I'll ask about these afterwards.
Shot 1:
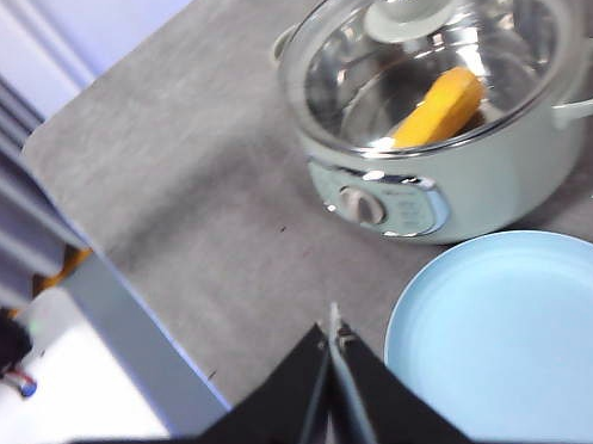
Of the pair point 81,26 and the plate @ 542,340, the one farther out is point 81,26.
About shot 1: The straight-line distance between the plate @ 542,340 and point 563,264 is 6.5 cm.
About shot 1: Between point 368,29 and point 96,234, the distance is 40.3 cm.
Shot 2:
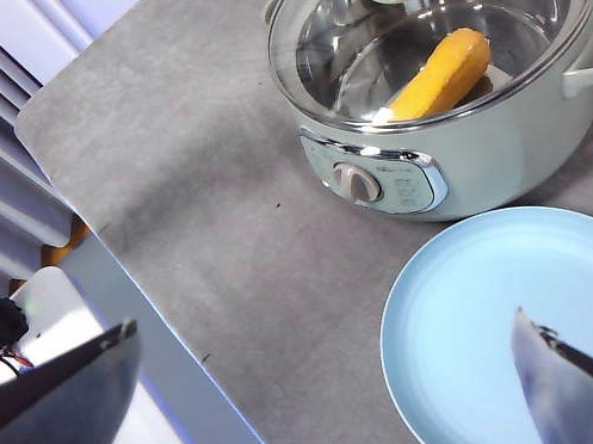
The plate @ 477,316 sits 39.5 cm from the camera.
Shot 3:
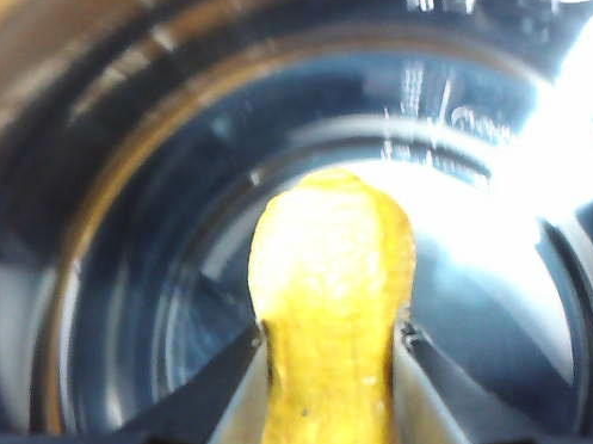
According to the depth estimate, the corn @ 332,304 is 12.5 cm from the camera.
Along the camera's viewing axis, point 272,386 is 12.6 cm out.
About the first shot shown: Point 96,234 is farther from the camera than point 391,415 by 56.1 cm.
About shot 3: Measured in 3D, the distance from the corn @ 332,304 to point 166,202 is 7.2 cm.
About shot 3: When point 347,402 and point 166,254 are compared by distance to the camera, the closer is point 347,402.
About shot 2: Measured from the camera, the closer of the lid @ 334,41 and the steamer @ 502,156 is the steamer.
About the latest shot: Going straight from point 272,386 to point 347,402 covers 1.8 cm.
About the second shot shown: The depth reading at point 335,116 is 37.5 cm.
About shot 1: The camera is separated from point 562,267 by 41.2 cm.
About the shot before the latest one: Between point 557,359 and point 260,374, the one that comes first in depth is point 557,359.
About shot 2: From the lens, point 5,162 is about 158.4 cm away.
